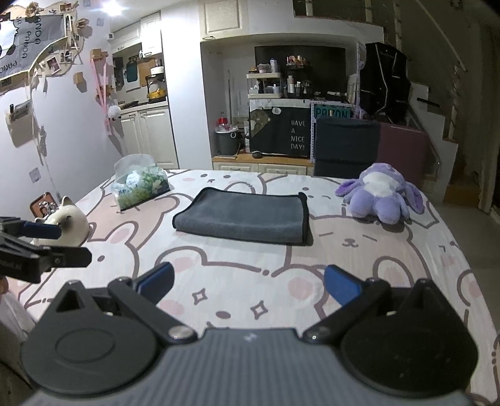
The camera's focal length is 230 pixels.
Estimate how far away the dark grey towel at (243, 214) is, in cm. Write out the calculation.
Actual span ≈ 29.9 cm
Edges: (181, 211), (308, 219)
Span in the image = √((308 − 181)² + (219 − 211)²) = 127 px
Distance = focal length × actual span / span in the image = 230 × 29.9 / 127 = 54.1 cm
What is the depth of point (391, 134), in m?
1.529
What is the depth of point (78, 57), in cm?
73.0
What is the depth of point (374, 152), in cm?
116.6
